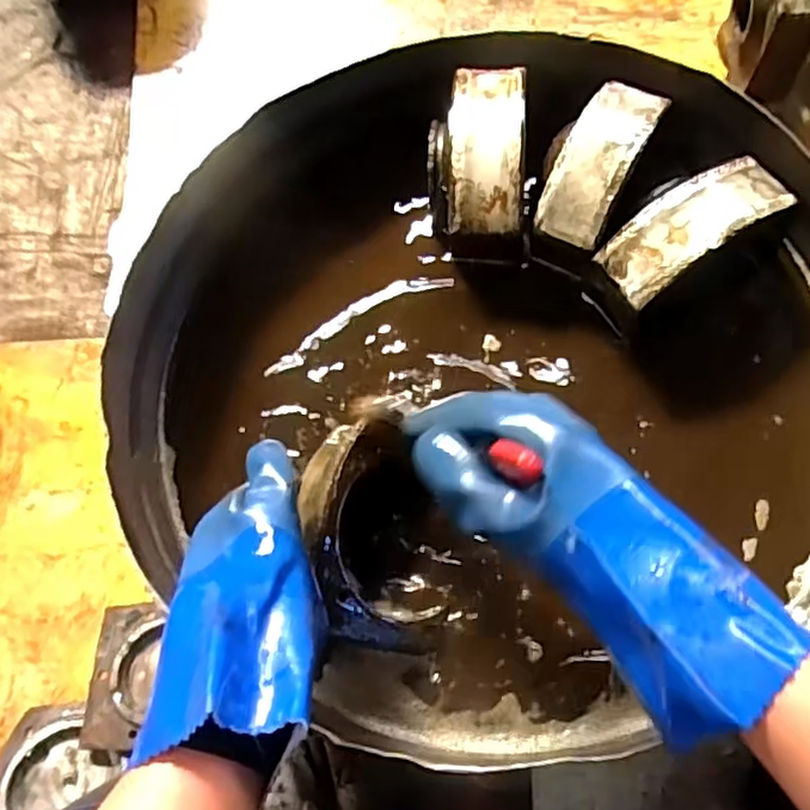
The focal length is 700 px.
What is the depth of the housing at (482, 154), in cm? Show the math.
Edges: (476, 68), (476, 261)
Actual span ≈ 16.8 cm
Span in the image = 261 - 68 = 193 px
Distance from the camera = focal length * actual span / span in the image = 700 * 16.8 / 193 = 60.9 cm
